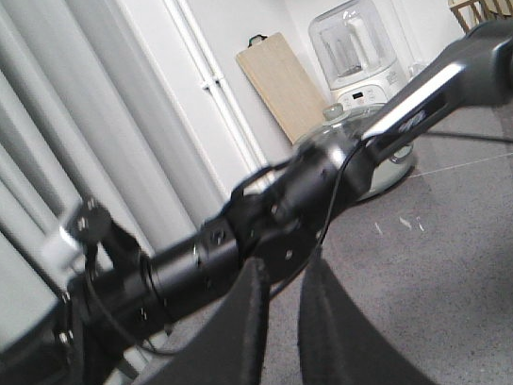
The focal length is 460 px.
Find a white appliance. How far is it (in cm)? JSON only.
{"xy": [360, 55], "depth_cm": 127.7}
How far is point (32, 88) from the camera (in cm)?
72.4
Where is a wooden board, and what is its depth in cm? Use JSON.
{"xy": [280, 80], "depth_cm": 130.1}
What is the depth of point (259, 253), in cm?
35.4
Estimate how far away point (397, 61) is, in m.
1.309
